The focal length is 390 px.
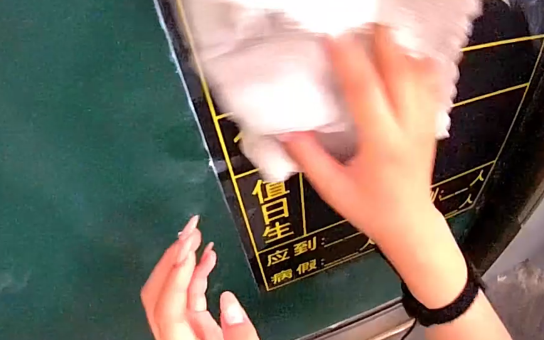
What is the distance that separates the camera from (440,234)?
252 mm

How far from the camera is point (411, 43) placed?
0.585 feet

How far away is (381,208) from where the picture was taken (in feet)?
0.736

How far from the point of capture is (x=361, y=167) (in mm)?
215

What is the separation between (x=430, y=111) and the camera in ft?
0.721

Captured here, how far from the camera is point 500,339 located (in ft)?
0.938

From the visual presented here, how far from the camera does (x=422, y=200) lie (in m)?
0.231

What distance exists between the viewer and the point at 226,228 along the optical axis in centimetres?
29.8

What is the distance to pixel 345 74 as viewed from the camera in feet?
0.619
